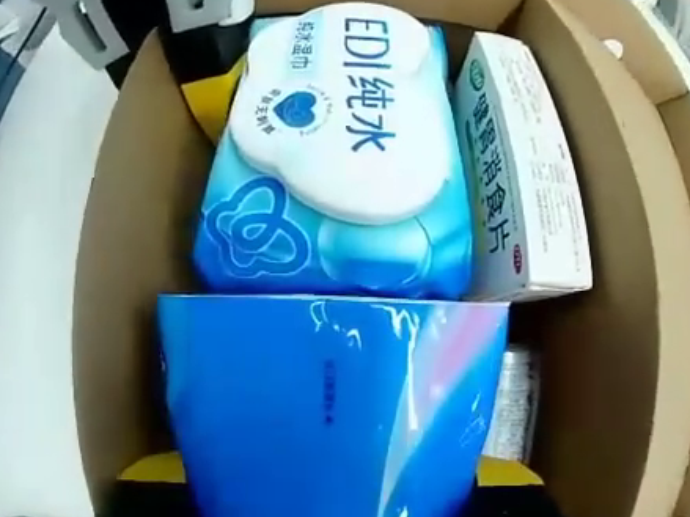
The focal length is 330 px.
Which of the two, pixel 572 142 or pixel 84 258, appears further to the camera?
pixel 572 142

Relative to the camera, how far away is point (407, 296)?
0.334ft

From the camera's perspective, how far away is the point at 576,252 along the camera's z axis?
89 mm

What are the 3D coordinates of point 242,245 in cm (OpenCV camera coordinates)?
(-3.1, -0.4, 9.9)

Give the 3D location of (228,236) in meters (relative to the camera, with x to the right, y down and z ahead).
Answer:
(-0.036, -0.008, 0.099)

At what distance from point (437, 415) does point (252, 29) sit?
0.501 ft

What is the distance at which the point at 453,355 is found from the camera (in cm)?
7.1

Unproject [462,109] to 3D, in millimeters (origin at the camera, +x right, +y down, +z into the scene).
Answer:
(57, -74, 143)

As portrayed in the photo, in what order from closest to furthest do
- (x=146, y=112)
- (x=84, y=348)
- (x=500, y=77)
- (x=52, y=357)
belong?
(x=84, y=348), (x=146, y=112), (x=500, y=77), (x=52, y=357)

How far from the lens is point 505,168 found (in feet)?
0.34

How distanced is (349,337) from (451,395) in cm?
2.8

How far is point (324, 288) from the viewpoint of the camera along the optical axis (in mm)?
100

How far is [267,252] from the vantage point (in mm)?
99

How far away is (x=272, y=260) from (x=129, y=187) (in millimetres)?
50

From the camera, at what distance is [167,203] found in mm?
102

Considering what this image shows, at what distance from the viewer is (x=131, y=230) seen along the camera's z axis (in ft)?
0.27

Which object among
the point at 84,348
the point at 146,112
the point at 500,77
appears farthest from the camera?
the point at 500,77

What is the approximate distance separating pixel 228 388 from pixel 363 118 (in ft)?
0.29

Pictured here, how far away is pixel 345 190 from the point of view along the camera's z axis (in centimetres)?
9.5

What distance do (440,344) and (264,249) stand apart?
0.191 ft

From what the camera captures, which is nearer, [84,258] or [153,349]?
[84,258]

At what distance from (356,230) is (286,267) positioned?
24mm

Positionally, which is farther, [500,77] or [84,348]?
[500,77]
